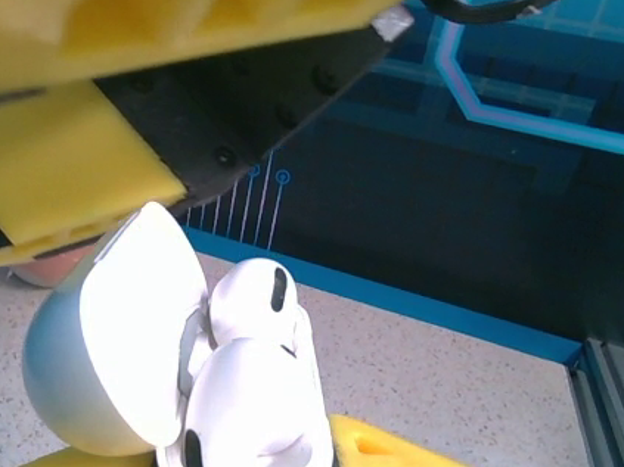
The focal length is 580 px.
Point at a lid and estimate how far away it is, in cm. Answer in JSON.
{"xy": [111, 339], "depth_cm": 6.2}
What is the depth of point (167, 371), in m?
0.07
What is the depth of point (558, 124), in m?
0.55
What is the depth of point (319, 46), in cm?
10.6
